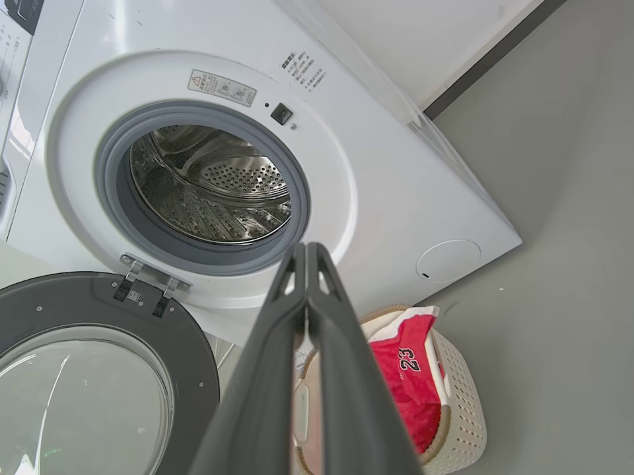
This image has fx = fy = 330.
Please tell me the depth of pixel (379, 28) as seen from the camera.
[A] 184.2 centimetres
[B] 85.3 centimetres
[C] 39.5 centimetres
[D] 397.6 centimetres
B
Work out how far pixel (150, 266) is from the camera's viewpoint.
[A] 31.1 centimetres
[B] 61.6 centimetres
B
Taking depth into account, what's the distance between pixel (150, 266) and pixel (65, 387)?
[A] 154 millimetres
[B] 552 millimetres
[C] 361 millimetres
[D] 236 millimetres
D
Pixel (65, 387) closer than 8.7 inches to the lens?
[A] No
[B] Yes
A
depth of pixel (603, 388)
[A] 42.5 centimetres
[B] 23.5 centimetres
A
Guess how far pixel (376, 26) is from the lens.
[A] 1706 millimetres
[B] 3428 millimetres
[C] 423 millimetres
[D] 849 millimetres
D
